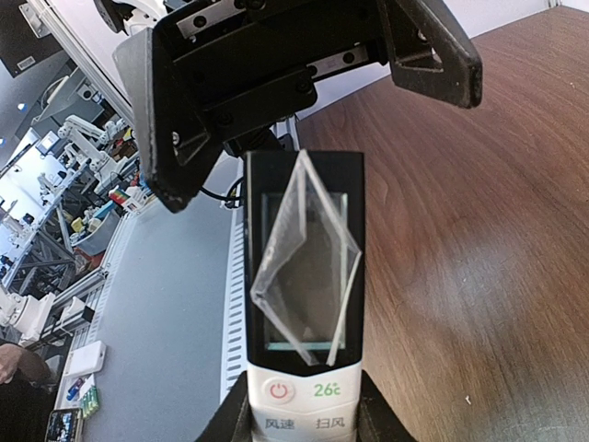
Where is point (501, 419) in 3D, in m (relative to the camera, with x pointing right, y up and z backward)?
(0.135, -0.134, -0.148)

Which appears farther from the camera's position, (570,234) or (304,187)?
(570,234)

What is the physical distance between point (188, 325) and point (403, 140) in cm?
36.9

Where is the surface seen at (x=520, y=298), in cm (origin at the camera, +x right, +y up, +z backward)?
(17.0, -6.1, -19.4)

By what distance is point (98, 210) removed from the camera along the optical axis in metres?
1.598

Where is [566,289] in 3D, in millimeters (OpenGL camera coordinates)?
(205, -54, -174)

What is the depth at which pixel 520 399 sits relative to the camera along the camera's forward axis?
149mm

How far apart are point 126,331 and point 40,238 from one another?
3.340 meters

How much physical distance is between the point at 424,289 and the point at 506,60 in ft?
1.377

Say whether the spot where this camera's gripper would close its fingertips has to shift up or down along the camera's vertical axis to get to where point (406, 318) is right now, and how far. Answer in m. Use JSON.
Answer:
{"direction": "down", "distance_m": 0.027}

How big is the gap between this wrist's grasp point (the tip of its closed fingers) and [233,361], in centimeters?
23.4

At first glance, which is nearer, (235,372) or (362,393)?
(362,393)

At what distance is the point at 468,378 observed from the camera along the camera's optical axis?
180 millimetres

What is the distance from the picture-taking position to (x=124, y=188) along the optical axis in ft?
3.755

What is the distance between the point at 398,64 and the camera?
112 mm

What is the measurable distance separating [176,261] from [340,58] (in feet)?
1.446

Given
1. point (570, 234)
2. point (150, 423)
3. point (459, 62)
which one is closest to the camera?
point (459, 62)

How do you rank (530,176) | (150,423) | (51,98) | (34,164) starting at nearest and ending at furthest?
1. (530,176)
2. (150,423)
3. (51,98)
4. (34,164)

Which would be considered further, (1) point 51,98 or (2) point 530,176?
(1) point 51,98

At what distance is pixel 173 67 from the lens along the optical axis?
0.344ft

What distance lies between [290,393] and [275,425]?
1.1 cm

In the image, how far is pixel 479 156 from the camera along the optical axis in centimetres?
30.5

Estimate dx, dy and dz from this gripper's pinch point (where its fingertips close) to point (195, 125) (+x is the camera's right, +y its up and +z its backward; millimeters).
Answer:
(-42, 91, -22)

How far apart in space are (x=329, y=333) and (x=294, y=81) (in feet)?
0.345

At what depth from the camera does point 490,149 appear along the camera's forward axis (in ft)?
0.986

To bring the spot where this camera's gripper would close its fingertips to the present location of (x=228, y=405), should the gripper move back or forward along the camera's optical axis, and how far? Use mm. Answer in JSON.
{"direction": "back", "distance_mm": 22}

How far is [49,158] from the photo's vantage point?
2.994 m
